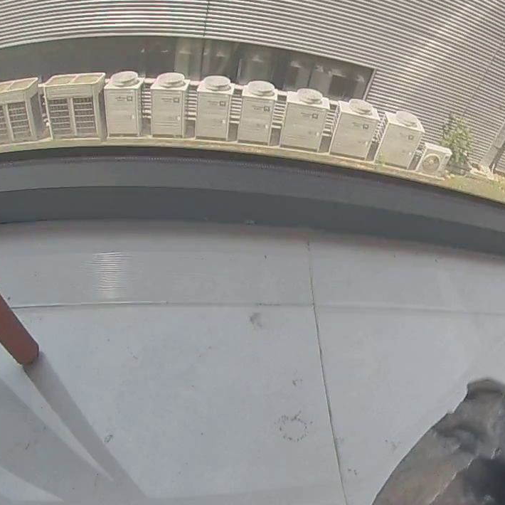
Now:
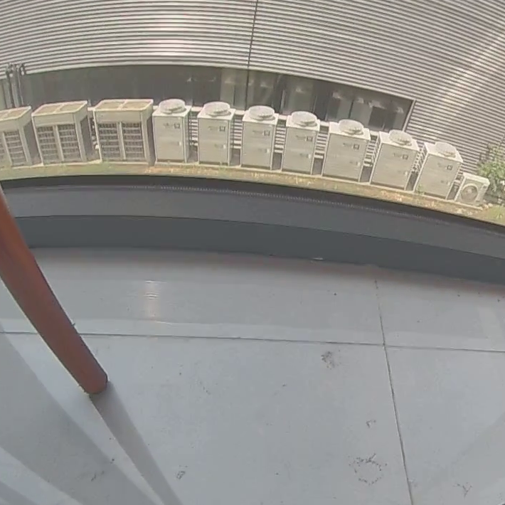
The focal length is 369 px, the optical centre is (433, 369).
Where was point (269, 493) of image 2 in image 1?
[193, 452]
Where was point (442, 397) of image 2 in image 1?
[371, 355]
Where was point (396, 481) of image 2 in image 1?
[321, 438]
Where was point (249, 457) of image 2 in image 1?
[173, 418]
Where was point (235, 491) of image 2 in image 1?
[159, 452]
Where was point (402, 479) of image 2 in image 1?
[328, 435]
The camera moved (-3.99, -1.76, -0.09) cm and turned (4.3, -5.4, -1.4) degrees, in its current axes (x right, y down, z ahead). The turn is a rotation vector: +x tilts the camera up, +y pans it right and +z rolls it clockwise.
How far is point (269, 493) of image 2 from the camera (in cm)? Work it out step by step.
In image 1: (193, 452)
Lens distortion: too large to triangulate
Depth by eye ~ 28.9 cm
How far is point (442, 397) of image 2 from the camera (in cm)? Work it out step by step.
In image 1: (371, 355)
Lens distortion: small
With the camera's turn undone = (371, 355) rotated by (-4.3, 5.4, 1.4) degrees = (406, 382)
Disparity in x = 406 - 442 = -36 px
Pixels from centre = 406 - 433 = -27 px
Depth = (focal length * move right - pixels from centre * move ahead) / disparity = (369 * (-3.99) - (-27) * (-0.09)) / (-36) = (-1472.31 - 2.43) / (-36) = -1474.74 / (-36) = 41.0 cm
